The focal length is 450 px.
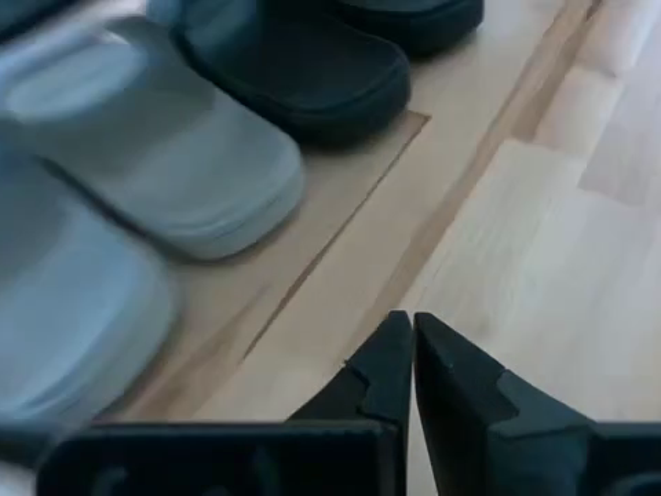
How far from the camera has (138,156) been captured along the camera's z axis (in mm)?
196

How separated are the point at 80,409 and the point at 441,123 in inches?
6.86

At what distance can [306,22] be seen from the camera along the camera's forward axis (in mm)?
251

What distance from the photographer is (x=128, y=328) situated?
0.157 metres

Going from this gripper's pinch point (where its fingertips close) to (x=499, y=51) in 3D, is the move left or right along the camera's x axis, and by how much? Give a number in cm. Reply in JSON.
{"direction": "right", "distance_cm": 6.8}

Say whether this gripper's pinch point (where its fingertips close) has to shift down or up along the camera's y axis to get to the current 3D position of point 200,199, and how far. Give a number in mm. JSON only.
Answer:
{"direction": "up", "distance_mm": 39}

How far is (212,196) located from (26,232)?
78 millimetres

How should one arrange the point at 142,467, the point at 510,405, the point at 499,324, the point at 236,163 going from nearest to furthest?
the point at 142,467 < the point at 510,405 < the point at 499,324 < the point at 236,163

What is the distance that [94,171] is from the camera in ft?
0.638

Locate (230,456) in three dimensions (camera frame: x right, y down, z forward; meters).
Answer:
(-0.008, 0.016, 0.035)

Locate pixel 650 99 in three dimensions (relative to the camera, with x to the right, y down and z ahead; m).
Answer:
(0.144, -0.067, 0.188)

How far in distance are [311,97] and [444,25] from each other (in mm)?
87

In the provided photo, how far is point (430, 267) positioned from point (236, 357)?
7.1 cm

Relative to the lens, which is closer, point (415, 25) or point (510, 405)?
point (510, 405)

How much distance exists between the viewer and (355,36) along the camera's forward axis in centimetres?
23.6

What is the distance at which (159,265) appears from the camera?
0.561 ft

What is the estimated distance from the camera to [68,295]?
16.8 cm

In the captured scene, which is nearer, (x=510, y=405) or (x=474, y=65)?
(x=510, y=405)

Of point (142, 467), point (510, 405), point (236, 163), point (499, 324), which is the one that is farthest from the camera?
point (236, 163)

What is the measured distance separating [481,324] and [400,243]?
0.041 m

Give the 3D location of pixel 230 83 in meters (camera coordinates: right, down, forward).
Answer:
(-0.049, -0.082, 0.229)

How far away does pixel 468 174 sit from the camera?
0.175m

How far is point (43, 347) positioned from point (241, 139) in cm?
10.5

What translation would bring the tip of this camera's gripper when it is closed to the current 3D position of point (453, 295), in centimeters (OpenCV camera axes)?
(2.1, -0.5, 3.6)

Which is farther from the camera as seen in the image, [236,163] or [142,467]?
[236,163]

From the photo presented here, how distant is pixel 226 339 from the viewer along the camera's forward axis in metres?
0.151

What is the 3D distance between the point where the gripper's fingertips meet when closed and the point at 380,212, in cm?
7.1
